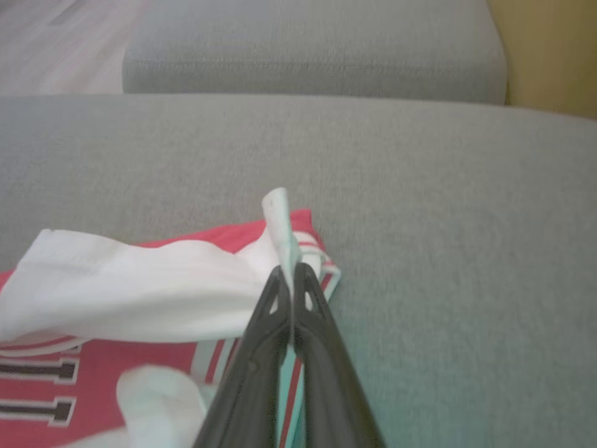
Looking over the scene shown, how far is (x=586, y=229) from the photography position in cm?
19.7

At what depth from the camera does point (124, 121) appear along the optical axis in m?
0.276

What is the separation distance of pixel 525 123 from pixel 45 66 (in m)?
1.584

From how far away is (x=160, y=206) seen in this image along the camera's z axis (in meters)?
0.206

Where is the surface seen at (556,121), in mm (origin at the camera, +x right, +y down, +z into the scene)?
(226, -90, 275)

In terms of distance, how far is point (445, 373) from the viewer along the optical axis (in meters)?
0.145

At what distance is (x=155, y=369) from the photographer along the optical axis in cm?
13.3

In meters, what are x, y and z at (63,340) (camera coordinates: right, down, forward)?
(-0.118, 0.058, 0.143)

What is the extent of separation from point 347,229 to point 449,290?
0.221ft

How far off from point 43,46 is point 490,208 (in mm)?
1777

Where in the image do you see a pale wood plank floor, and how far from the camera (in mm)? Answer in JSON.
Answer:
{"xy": [13, 43], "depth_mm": 1327}

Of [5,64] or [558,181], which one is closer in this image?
[558,181]

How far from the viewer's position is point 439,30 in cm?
41.6

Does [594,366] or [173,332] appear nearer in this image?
[173,332]

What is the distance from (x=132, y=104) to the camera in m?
0.296

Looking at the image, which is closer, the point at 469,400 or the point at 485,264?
the point at 469,400

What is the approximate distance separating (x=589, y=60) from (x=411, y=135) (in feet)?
0.851

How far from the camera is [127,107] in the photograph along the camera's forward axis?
0.292m
